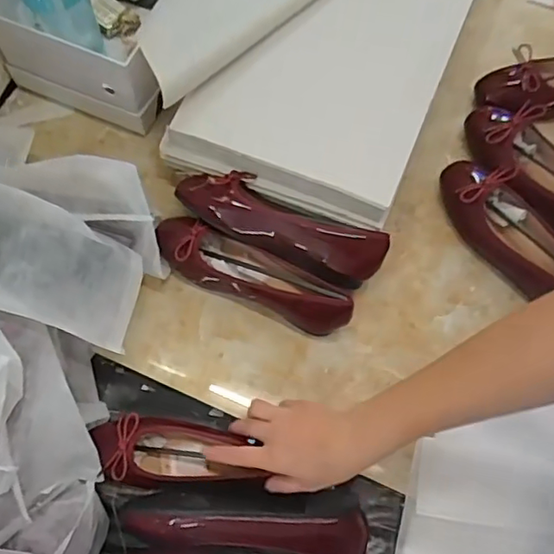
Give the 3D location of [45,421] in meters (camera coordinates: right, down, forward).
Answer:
(-0.218, 0.137, 0.511)

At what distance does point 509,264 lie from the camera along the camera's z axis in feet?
2.227

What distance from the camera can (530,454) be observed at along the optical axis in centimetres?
58.7

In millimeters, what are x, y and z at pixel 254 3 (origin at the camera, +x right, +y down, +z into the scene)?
(-28, -309, 674)

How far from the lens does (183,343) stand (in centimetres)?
64.2

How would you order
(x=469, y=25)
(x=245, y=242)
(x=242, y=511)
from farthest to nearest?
(x=469, y=25)
(x=245, y=242)
(x=242, y=511)

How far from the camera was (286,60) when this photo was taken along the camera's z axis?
76.1cm

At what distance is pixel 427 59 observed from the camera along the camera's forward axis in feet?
2.899

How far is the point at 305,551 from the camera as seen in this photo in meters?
0.547

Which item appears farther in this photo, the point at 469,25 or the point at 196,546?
the point at 469,25

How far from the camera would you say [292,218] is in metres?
0.642

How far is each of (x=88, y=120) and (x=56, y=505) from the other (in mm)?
482

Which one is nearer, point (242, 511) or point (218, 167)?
point (242, 511)

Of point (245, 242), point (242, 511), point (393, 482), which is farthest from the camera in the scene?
point (245, 242)

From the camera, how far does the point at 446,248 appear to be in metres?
0.703

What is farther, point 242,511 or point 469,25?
point 469,25

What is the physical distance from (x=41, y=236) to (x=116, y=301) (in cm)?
9.6

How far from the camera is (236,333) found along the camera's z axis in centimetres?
65.3

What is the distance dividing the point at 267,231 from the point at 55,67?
0.335 metres

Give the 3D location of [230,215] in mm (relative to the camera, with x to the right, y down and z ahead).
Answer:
(-54, -66, 646)

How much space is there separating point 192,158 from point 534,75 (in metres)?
0.443

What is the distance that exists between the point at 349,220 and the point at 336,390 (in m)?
0.191

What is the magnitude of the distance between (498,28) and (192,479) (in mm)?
730
